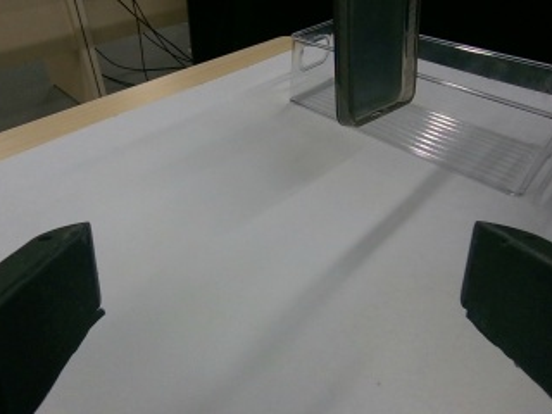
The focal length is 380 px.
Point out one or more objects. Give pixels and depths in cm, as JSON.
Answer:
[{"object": "case", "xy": [375, 56], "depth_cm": 21.9}]

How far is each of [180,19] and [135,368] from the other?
5.756ft

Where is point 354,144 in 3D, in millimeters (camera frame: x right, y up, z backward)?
(77, 63, -380)

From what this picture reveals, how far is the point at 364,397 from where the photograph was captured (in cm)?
19.7

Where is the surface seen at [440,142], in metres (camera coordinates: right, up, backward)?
(0.157, 0.062, -0.369)

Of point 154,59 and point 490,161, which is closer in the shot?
point 490,161

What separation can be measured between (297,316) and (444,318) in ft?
0.296

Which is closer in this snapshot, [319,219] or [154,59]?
[319,219]

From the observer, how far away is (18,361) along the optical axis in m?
0.058

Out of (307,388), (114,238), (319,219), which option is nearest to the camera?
(307,388)

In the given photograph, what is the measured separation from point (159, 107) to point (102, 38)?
4.525ft

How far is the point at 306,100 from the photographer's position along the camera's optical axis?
43.1 cm

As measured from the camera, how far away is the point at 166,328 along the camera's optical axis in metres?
0.218

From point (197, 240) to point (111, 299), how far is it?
2.81 inches

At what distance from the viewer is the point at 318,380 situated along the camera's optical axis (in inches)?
7.97

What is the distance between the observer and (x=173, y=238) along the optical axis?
0.892ft

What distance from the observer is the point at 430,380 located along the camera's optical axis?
20.7 centimetres

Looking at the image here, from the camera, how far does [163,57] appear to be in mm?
1861
